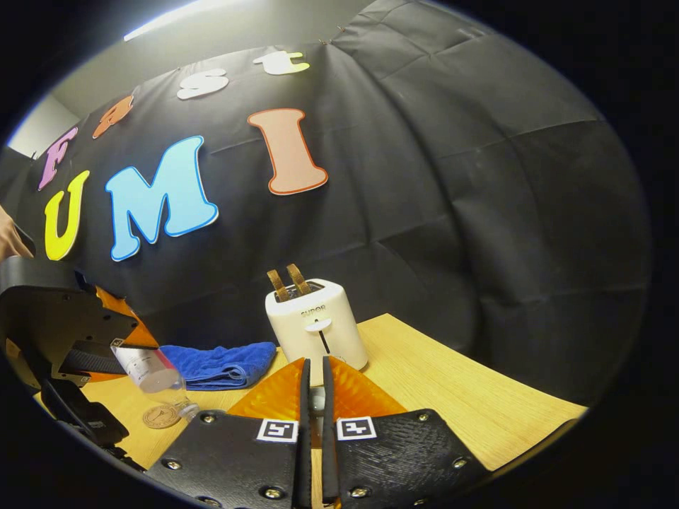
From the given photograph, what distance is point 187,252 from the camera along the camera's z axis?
44.2 cm

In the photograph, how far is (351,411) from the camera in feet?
0.244

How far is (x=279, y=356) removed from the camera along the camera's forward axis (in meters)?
0.438

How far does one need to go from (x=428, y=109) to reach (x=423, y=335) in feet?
1.873

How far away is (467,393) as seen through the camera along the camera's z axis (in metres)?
0.181

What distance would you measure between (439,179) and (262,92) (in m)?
0.610

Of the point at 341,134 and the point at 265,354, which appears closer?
the point at 265,354

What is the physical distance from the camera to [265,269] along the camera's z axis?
0.507 meters

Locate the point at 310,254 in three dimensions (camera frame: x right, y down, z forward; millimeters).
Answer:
(-69, -1, 541)

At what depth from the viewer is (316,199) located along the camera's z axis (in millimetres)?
549

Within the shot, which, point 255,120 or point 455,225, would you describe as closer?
point 455,225

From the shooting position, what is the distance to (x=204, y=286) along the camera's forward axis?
456mm

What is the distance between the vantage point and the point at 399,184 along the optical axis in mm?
529

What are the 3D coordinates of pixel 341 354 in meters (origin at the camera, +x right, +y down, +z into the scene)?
(0.006, 0.162, 0.293)

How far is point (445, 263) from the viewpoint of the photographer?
1.618 ft

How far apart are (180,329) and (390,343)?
498 millimetres

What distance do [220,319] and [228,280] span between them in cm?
11.6

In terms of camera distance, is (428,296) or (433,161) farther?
(428,296)

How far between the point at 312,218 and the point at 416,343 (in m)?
0.393

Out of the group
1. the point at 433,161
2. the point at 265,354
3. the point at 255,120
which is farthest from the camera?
the point at 255,120

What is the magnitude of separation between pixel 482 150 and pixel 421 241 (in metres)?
0.284

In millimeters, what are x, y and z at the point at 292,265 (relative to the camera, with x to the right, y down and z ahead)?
(-82, 22, 386)

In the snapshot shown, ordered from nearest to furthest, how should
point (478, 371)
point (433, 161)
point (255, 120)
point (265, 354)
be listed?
point (478, 371) < point (265, 354) < point (433, 161) < point (255, 120)
